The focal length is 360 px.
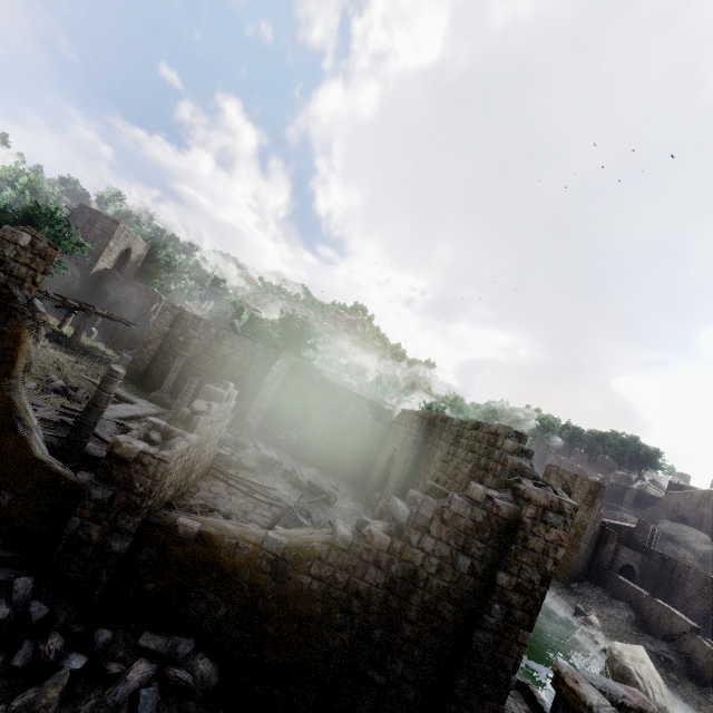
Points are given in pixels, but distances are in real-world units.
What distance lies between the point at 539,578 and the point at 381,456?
17561 mm

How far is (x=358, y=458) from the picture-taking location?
28.4 meters

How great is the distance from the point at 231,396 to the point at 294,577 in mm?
6529

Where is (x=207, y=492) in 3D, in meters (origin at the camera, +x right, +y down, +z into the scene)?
(-5.75, 5.28, 13.79)

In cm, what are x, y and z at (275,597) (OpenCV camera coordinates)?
(-193, 576, 852)

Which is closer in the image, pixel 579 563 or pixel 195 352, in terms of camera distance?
pixel 195 352

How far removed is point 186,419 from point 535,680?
27.0 m

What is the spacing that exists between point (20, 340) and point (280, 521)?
9859 millimetres

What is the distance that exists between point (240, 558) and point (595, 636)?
112 feet

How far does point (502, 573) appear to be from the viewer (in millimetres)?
8805

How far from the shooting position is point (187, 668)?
7590 millimetres

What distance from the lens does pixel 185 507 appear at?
37.4 ft

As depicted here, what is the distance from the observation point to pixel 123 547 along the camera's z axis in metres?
7.89

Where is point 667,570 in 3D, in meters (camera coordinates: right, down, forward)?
(34.86, 24.01, 39.91)

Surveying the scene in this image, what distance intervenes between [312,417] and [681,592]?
44530 millimetres

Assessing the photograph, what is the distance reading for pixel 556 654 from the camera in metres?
26.9

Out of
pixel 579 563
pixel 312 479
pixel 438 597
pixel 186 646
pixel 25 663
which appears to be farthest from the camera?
pixel 579 563

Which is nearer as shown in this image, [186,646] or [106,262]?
[186,646]

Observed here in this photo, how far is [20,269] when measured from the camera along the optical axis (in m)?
8.82

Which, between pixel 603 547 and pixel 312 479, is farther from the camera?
pixel 603 547

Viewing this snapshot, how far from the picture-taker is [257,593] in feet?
27.9

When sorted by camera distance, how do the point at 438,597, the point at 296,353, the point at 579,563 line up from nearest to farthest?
the point at 438,597 → the point at 579,563 → the point at 296,353

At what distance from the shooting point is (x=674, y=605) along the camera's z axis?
3822cm
